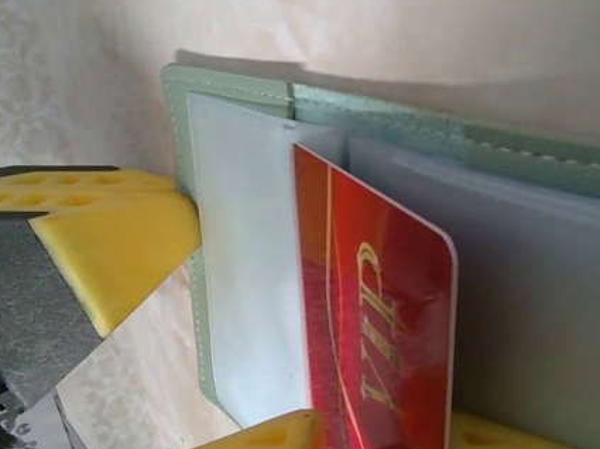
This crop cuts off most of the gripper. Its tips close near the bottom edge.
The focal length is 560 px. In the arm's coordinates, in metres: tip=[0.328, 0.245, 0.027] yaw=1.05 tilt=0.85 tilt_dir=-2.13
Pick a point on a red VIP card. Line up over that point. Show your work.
Red VIP card: pixel (374, 291)
Spot straight below the gripper: (378, 436)
Offset right in the picture ≈ -0.002 m
Offset up in the picture ≈ 0.027 m
Picture right, in the arm's axes = (cos(yaw), sin(yaw)) = (cos(1.05), sin(1.05)) = (0.498, 0.867)
Picture up, in the arm's axes = (-sin(yaw), cos(yaw)) = (-0.867, 0.498)
Move = offset right · picture right + offset up · picture up = -0.002 · (0.498, 0.867) + 0.027 · (-0.867, 0.498) = (-0.024, 0.012) m
Goal = tip + move = (0.328, 0.245) + (-0.024, 0.012) = (0.304, 0.257) m
Length of the move = √((-0.024)² + 0.012²) = 0.027 m
Lined up to begin with (within 0.02 m)? 0.027 ≥ 0.02, so no
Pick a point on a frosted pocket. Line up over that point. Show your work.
Frosted pocket: pixel (247, 263)
Spot straight below the gripper: (378, 436)
Offset right in the picture ≈ -0.066 m
Offset up in the picture ≈ 0.002 m
Picture right, in the arm's axes = (cos(yaw), sin(yaw)) = (cos(1.05), sin(1.05)) = (0.498, 0.867)
Picture up, in the arm's axes = (-sin(yaw), cos(yaw)) = (-0.867, 0.498)
Move = offset right · picture right + offset up · picture up = -0.066 · (0.498, 0.867) + 0.002 · (-0.867, 0.498) = (-0.035, -0.056) m
Goal = tip + move = (0.328, 0.245) + (-0.035, -0.056) = (0.293, 0.189) m
Length of the move = √((-0.035)² + (-0.056)²) = 0.066 m
Lined up to begin with (within 0.02 m)? 0.066 ≥ 0.02, so no
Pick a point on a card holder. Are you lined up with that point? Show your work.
Card holder: pixel (586, 291)
Spot straight below the gripper: (378, 436)
Offset right in the picture ≈ 0.025 m
Offset up in the picture ≈ 0.034 m
Picture right, in the arm's axes = (cos(yaw), sin(yaw)) = (cos(1.05), sin(1.05)) = (0.498, 0.867)
Picture up, in the arm's axes = (-sin(yaw), cos(yaw)) = (-0.867, 0.498)
Move = offset right · picture right + offset up · picture up = 0.025 · (0.498, 0.867) + 0.034 · (-0.867, 0.498) = (-0.017, 0.039) m
Goal = tip + move = (0.328, 0.245) + (-0.017, 0.039) = (0.311, 0.284) m
Length of the move = √((-0.017)² + 0.039²) = 0.043 m
Lined up (within 0.02 m)? 0.043 ≥ 0.02, so no
